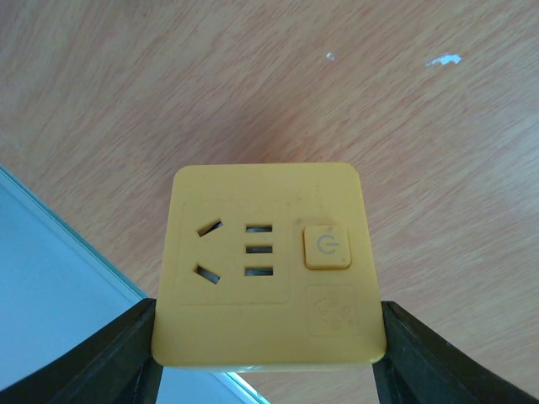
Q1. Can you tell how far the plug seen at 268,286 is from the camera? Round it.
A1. 9 centimeters

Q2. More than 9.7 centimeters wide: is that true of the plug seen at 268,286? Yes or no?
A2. no

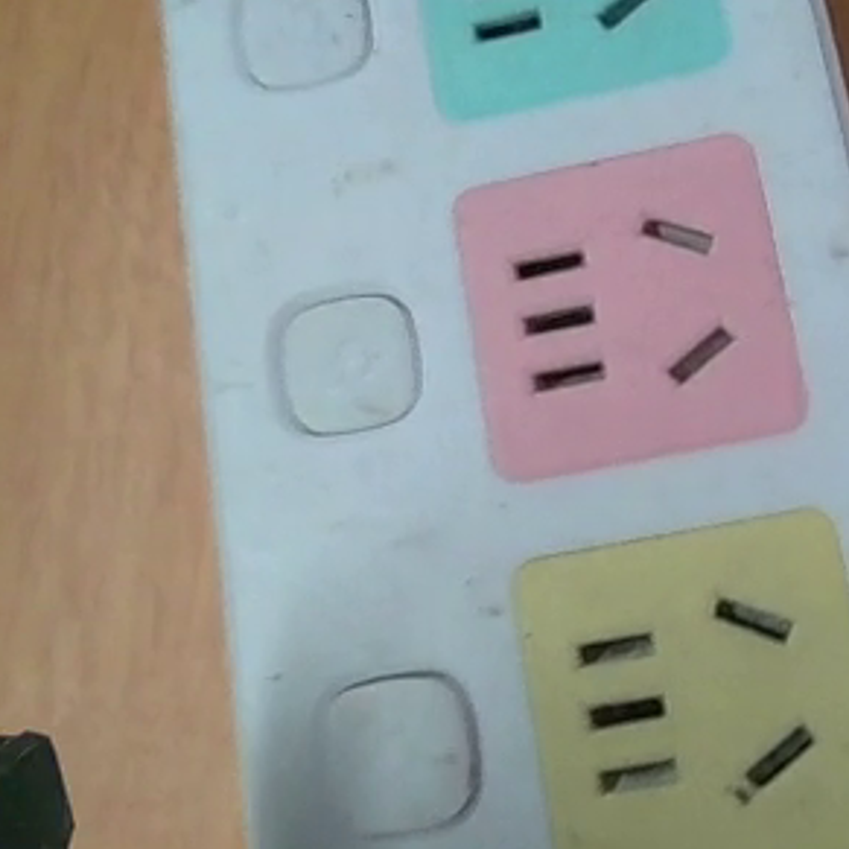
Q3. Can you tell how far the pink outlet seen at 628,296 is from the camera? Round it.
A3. 12 centimeters

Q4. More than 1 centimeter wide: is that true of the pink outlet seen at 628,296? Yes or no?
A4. yes

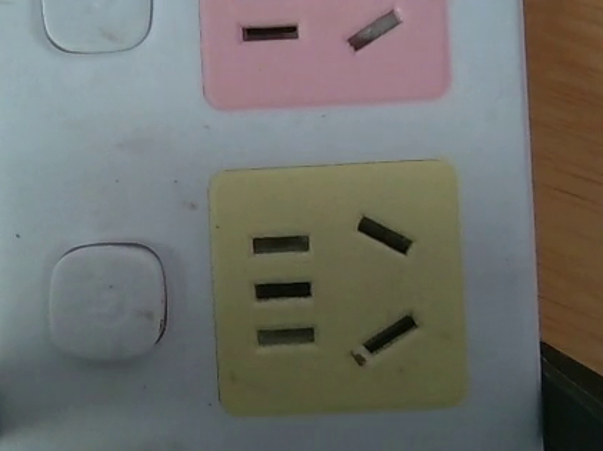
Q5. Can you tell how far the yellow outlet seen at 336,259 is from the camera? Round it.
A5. 7 centimeters

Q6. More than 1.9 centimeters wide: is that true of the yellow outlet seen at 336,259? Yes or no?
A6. yes

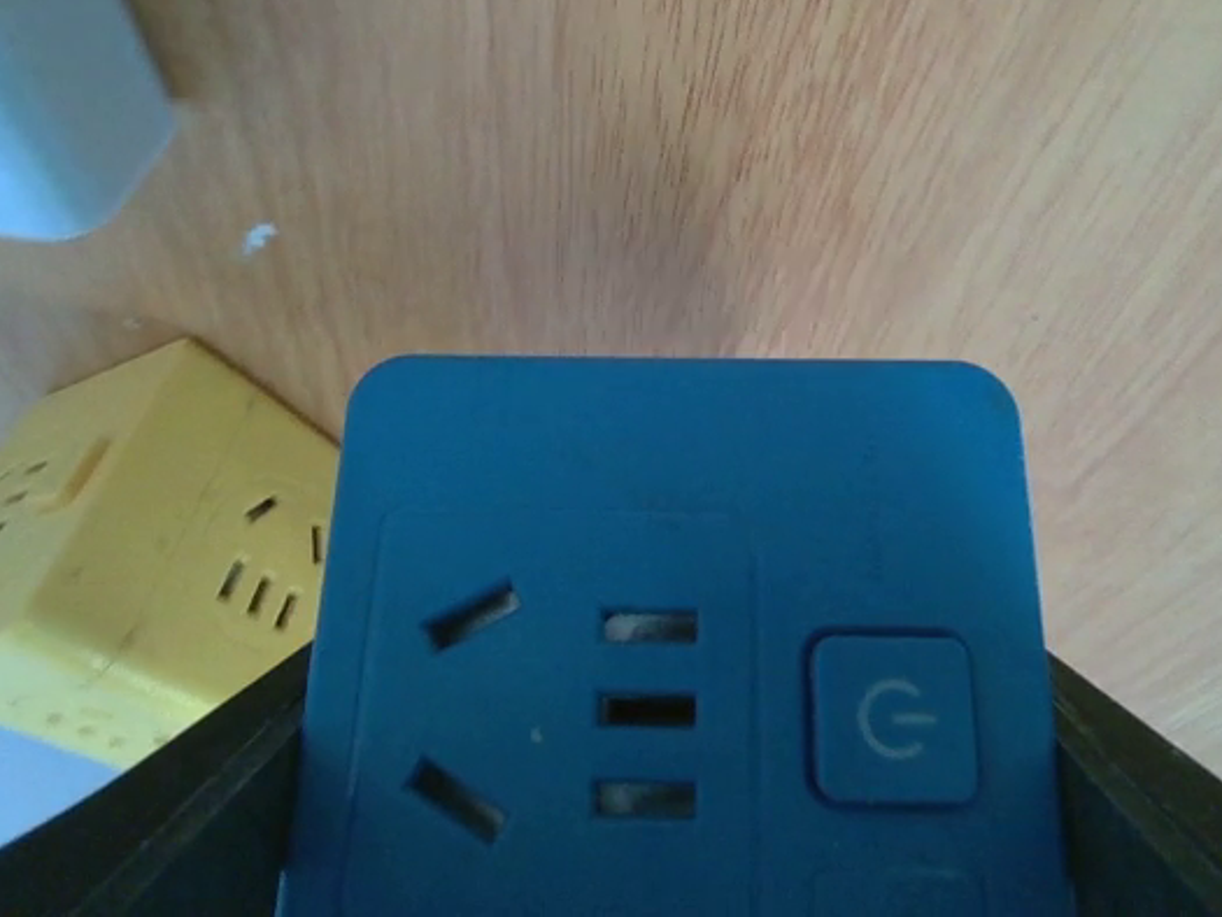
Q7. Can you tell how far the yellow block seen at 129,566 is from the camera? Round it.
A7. 15 centimeters

